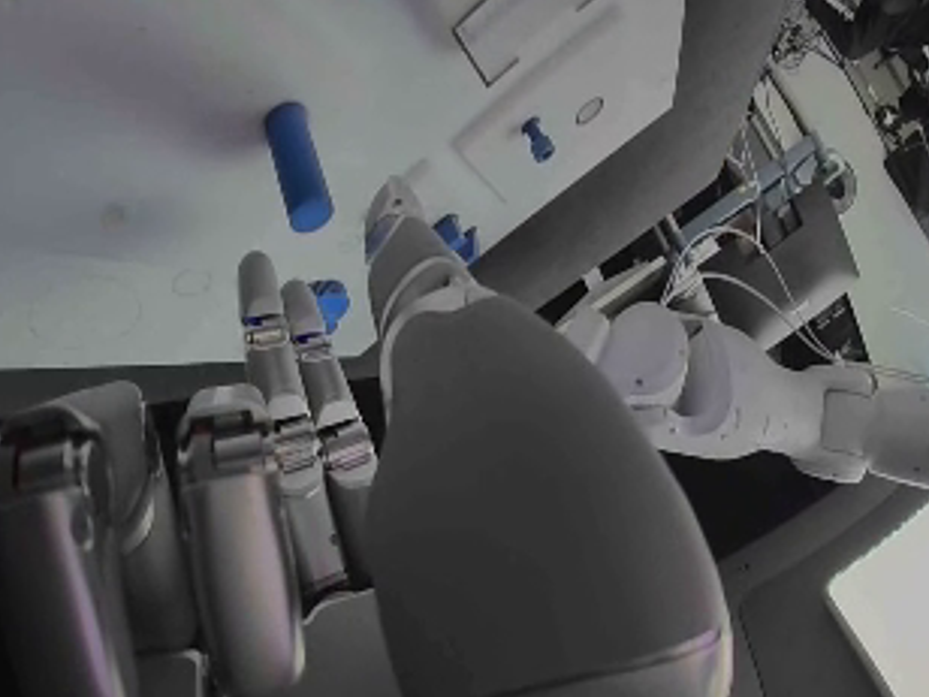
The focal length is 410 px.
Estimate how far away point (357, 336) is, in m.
0.40
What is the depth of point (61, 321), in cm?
15.8
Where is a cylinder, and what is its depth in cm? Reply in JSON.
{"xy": [288, 134], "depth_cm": 13.2}
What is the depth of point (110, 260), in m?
0.15
